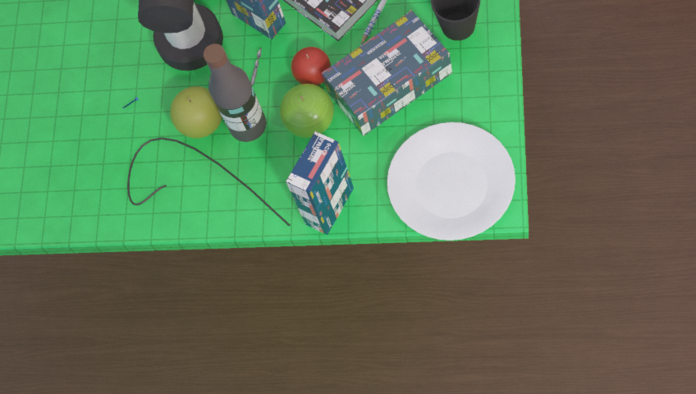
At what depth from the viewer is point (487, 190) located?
6.256 feet

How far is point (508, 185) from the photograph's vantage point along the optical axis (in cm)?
189.0

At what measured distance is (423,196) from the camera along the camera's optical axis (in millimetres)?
1917

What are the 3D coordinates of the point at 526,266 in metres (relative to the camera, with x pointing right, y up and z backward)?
(0.389, -0.151, -2.814)

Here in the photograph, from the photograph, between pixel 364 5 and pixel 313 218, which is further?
pixel 364 5

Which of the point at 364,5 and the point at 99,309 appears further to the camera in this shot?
the point at 99,309

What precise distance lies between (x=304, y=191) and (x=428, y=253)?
111.6cm

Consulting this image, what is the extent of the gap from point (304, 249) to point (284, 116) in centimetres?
98.9

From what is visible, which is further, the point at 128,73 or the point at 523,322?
the point at 523,322

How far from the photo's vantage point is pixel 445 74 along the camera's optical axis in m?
1.979

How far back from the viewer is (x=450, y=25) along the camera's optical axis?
195.5 centimetres

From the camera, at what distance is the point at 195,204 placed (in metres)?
1.965

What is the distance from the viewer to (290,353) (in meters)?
2.810

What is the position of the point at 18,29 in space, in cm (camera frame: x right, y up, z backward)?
(-54.3, 27.7, -212.8)

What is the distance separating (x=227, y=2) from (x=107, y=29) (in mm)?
213

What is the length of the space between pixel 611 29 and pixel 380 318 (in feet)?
2.855

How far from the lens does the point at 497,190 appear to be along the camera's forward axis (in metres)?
1.898
